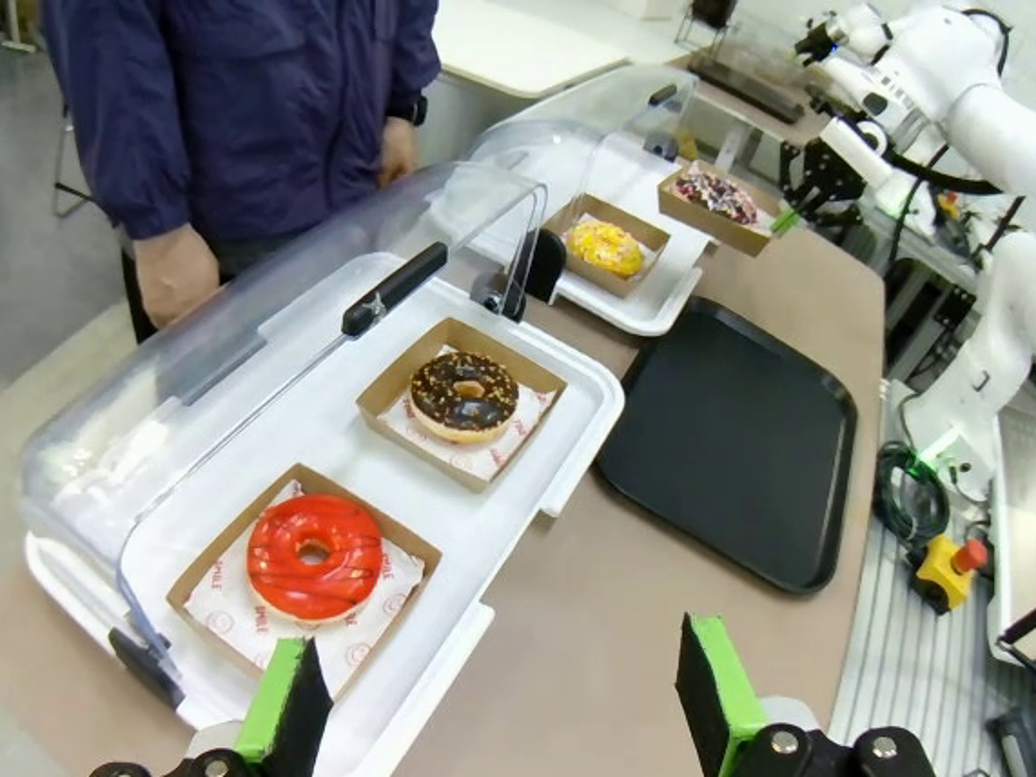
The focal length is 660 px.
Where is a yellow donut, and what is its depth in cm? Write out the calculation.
Pixel: (599, 244)
Edge pixels: (571, 229), (641, 264)
Size in the image = sqrt((641 - 571)^2 + (264 - 229)^2) = 78 px
Real size: about 9.3 cm
Depth = focal length * real size / size in the image = 660 * 9.3 / 78 = 78.7 cm
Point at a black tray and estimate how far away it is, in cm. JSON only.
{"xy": [732, 436], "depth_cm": 63.6}
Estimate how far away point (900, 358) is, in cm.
189.0
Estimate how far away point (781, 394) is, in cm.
69.4
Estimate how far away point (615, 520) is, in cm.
54.1
